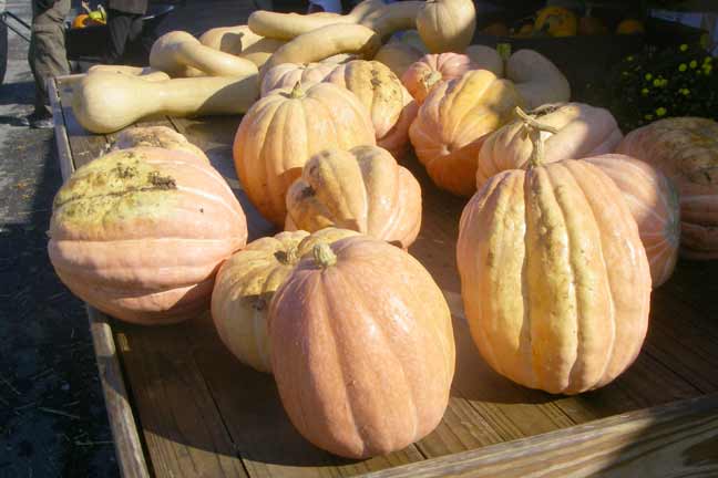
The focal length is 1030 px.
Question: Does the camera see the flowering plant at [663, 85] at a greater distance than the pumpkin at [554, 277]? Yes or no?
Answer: Yes.

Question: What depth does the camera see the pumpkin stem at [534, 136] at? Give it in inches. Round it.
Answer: Roughly 62 in.

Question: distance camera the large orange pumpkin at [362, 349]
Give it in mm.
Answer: Roughly 1402 mm.

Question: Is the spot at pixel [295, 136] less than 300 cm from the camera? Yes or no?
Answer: Yes.

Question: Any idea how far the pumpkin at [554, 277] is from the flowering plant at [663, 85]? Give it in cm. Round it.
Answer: Roughly 139 cm.

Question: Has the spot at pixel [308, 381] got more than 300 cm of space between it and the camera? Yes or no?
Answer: No.

